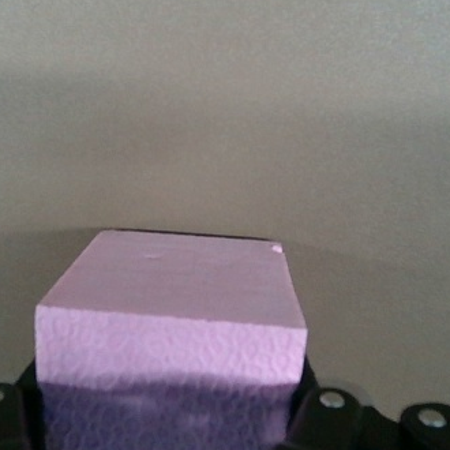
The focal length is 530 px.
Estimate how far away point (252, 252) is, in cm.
15.9
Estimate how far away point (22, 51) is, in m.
0.165
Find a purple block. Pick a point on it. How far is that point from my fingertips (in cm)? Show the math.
Where the fingertips would meet: pixel (177, 365), depth ≈ 16.4 cm
Purple block: pixel (171, 336), depth ≈ 11.2 cm
Forward = object depth − fingertip depth = 11.2 − 16.4 = -5.2 cm
Right of the fingertips ≈ 0.2 cm
Down from the fingertips ≈ -2.6 cm
Total distance = √(forward² + right² + down²) = √((-5.2)² + 0.2² + (-2.6)²) = 5.8 cm
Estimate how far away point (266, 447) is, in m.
0.117
